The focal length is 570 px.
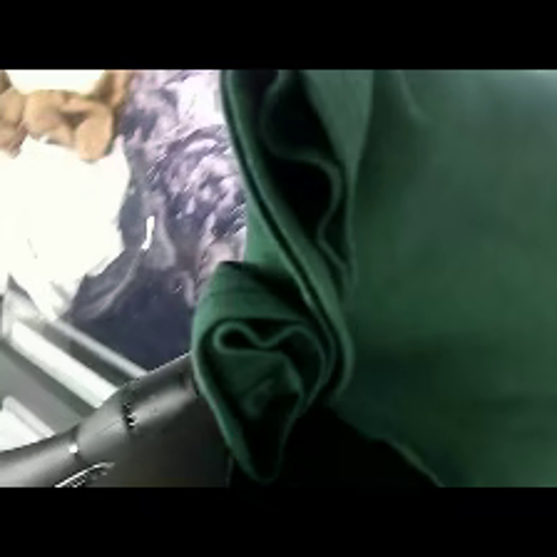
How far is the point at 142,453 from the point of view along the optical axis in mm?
110

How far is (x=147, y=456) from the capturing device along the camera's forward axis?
0.357ft

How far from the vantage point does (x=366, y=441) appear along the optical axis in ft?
0.39
